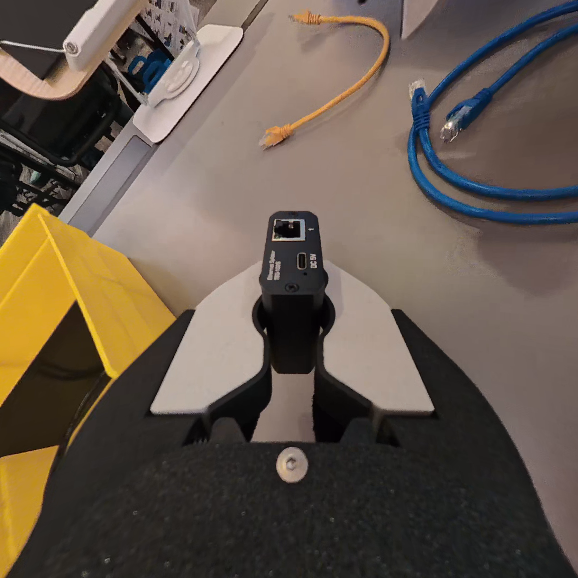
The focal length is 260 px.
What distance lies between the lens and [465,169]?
179mm

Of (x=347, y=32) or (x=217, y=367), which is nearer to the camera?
(x=217, y=367)

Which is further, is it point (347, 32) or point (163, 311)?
point (347, 32)

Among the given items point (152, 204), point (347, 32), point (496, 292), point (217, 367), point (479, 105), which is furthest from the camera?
point (152, 204)

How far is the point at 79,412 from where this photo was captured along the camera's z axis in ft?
0.932

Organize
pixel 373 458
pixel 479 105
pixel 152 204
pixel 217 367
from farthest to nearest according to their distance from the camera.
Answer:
pixel 152 204, pixel 479 105, pixel 217 367, pixel 373 458

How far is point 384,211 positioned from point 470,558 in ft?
0.646

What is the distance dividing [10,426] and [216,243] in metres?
0.247

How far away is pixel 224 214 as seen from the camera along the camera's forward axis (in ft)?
0.959

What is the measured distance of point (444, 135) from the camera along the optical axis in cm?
18.8

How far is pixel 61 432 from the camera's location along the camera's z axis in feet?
0.927

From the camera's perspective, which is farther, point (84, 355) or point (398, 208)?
point (84, 355)

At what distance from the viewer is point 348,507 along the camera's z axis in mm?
44

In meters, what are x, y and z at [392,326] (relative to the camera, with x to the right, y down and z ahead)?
(0.034, 0.012, 0.085)

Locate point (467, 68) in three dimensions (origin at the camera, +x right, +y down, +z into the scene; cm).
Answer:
(14.2, -17.5, 19.8)

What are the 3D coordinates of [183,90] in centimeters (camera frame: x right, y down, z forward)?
(-17.4, -33.0, 43.0)

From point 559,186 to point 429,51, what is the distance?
0.563ft

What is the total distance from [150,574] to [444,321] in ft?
0.555

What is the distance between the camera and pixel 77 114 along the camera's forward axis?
51.03 inches

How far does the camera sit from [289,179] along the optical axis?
261mm

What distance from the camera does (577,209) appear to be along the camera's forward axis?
0.468ft

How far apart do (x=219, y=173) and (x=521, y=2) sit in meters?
0.309

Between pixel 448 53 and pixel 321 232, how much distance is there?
0.187m
